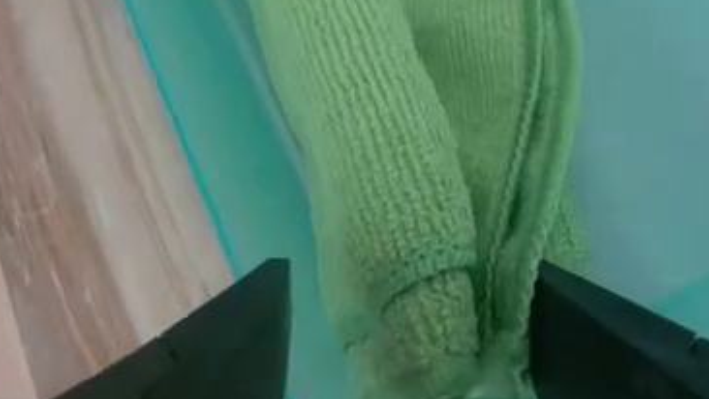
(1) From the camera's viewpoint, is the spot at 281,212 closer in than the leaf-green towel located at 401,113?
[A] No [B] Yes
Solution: [A] No
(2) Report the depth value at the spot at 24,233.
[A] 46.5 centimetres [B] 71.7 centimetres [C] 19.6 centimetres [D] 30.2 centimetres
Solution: [C] 19.6 centimetres
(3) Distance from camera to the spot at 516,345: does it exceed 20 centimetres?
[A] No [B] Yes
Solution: [A] No
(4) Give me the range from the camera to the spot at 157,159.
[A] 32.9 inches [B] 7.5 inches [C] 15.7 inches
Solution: [B] 7.5 inches
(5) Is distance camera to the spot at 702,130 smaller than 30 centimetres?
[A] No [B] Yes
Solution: [B] Yes
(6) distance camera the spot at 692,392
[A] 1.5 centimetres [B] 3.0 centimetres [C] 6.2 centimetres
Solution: [C] 6.2 centimetres
